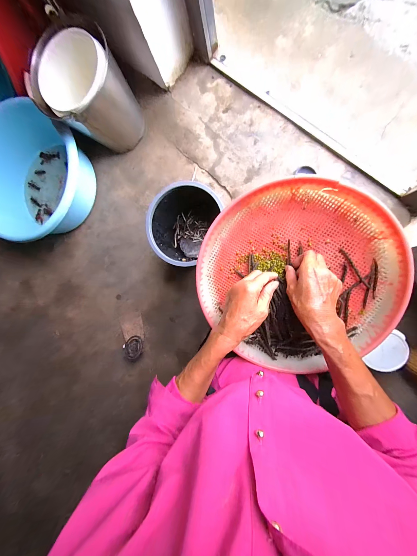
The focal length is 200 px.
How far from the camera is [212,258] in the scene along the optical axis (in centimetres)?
42.1

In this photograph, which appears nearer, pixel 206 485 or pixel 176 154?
pixel 206 485

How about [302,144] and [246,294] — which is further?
[302,144]

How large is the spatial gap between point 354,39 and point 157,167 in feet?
2.923

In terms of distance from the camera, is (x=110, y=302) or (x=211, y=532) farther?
(x=110, y=302)

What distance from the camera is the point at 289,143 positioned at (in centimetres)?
75.1

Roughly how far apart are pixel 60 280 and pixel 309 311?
4.046 feet

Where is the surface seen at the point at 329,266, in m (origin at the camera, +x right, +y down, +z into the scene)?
(0.229, -0.022, 0.371)

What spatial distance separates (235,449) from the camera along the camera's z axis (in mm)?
208

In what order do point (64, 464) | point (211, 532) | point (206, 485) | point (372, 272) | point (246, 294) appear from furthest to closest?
point (64, 464) > point (372, 272) > point (246, 294) > point (206, 485) > point (211, 532)

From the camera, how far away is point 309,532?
15.2 cm

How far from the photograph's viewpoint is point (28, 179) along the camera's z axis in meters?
1.013

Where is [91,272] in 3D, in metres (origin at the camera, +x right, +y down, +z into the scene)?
(-0.626, -0.032, 1.049)

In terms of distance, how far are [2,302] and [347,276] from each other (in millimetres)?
1523

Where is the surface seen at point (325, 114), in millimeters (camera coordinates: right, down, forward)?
(430, -600, 723)

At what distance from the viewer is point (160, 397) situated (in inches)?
12.64

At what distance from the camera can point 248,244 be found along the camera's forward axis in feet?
1.329

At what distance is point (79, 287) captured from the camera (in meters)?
1.085

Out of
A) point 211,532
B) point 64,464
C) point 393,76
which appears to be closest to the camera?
point 211,532

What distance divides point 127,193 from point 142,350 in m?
0.736

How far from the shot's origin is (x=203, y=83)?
0.800 m

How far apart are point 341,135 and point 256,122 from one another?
1.028 ft

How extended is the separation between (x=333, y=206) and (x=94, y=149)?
1.069 meters
